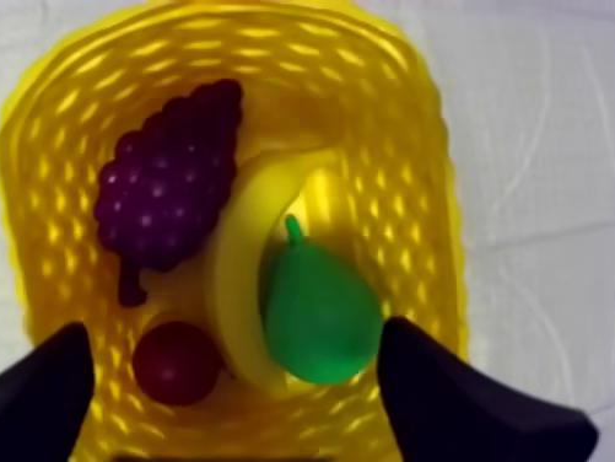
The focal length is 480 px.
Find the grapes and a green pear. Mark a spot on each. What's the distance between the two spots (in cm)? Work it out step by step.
Grapes: at (165, 184), depth ≈ 22.4 cm
Green pear: at (319, 307), depth ≈ 23.3 cm
Gap across the image ≈ 9.6 cm
Depth gap = 23.3 - 22.4 = 0.9 cm
Straight-line distance = sqrt(gap across the image^2 + depth gap^2) = sqrt(9.6^2 + 0.9^2) = 9.6 cm
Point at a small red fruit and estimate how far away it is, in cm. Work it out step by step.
Position in the image: (176, 361)
Opposite edges: (140, 339), (212, 388)
Span in the image = sqrt((212 - 140)^2 + (388 - 339)^2) = 87 px
True span ≈ 4.5 cm
Depth = focal length * true span / span in the image = 480 * 4.5 / 87 = 24.8 cm
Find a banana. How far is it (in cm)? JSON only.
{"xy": [239, 264], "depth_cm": 24.4}
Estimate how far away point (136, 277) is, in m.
0.256
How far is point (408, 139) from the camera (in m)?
0.205
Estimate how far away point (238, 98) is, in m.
0.249
